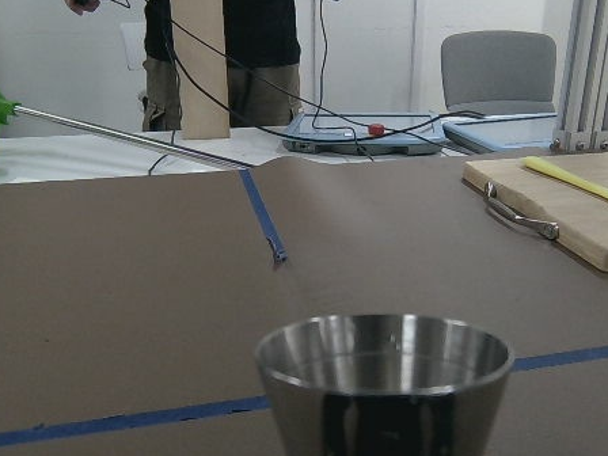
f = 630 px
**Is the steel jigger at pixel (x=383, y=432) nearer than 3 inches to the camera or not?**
No.

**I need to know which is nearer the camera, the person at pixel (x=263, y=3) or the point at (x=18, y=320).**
The point at (x=18, y=320).

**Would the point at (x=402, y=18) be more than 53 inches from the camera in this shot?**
Yes.

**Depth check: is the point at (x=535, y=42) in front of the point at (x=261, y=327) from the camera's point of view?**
No.

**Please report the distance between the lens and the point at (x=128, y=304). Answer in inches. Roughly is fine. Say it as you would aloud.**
Sixteen inches.

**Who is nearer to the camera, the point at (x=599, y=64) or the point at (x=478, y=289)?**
The point at (x=478, y=289).

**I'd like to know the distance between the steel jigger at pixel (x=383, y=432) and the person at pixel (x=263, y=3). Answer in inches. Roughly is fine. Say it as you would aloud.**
Sixty inches.

